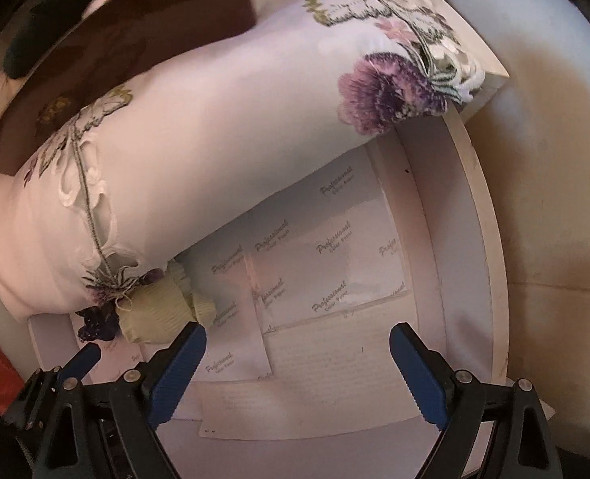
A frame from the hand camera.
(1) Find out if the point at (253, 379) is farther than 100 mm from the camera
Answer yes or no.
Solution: Yes.
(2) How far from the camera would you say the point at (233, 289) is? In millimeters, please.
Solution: 210 mm.
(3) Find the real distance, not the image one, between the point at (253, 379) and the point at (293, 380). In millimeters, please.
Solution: 38 mm.
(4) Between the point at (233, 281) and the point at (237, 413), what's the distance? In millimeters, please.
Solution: 139 mm.
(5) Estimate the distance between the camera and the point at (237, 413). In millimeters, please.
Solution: 197 mm.
